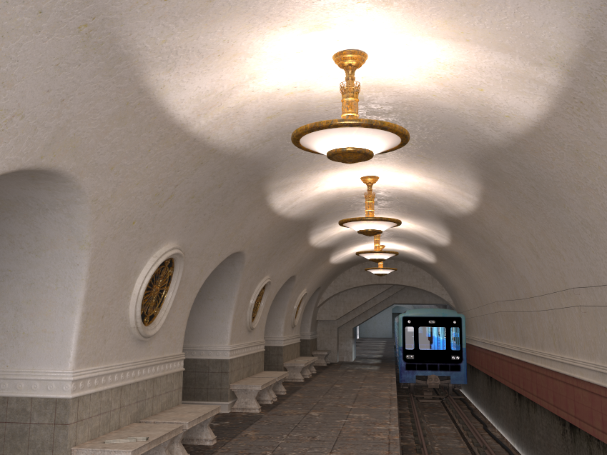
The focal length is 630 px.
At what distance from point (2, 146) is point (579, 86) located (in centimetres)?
408

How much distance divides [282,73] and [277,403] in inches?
358

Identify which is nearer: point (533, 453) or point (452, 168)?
point (452, 168)

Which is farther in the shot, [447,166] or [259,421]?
[259,421]

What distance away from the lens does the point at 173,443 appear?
7724 millimetres

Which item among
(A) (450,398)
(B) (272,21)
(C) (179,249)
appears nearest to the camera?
(B) (272,21)

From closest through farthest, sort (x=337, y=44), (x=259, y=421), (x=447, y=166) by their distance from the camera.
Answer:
(x=337, y=44) < (x=447, y=166) < (x=259, y=421)

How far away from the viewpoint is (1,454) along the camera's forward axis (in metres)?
6.10

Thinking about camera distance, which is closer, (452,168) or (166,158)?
(166,158)

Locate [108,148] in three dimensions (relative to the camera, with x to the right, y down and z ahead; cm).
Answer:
(-161, -66, 523)

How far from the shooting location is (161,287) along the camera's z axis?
27.4ft

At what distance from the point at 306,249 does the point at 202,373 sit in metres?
4.40

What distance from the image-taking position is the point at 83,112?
462cm

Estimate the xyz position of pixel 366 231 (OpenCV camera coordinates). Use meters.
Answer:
(0.99, 0.07, 9.95)

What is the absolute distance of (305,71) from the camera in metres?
5.73

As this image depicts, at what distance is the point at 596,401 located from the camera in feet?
26.2

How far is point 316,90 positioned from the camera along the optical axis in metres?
6.23

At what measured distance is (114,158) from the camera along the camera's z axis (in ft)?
17.8

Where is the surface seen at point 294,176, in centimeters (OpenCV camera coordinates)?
(-13, -74, 918)

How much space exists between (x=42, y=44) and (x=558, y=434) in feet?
31.8

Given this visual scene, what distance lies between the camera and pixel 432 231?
14547 mm

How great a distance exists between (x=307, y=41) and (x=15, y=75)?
229cm

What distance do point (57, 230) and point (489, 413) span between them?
14.8 meters
